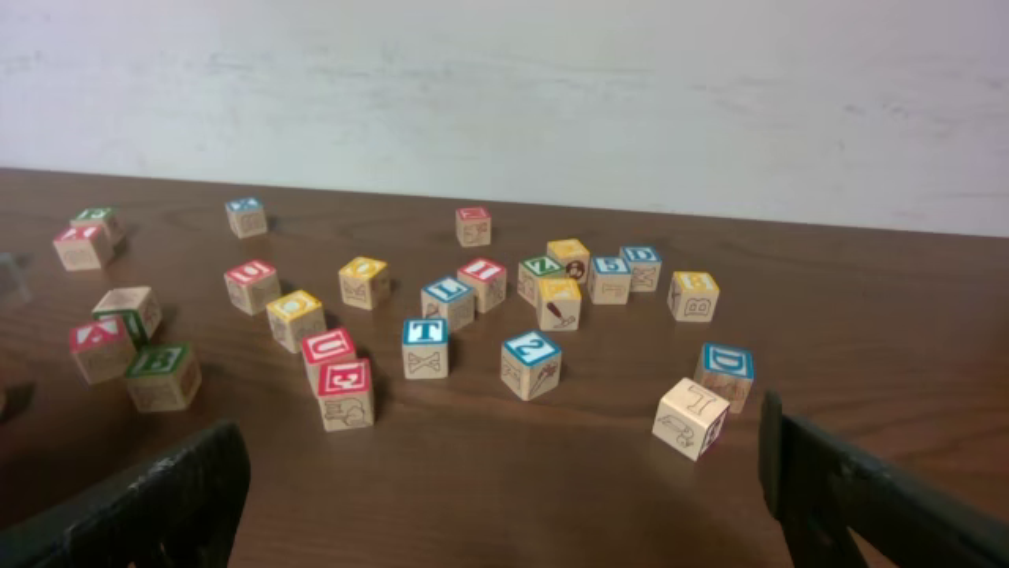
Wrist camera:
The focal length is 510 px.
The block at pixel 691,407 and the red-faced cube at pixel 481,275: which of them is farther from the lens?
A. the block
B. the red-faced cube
B

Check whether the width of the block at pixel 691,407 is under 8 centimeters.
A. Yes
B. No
A

